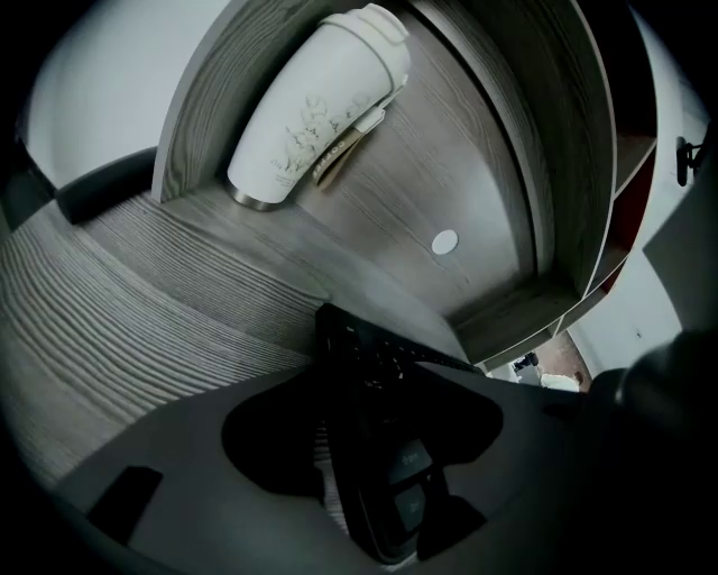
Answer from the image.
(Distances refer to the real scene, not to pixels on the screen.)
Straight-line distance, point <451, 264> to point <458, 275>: 4.1cm.
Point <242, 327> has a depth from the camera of 8.6cm.
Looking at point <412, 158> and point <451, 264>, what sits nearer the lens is point <412, 158>.
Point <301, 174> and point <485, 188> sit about 24.9cm from each other.
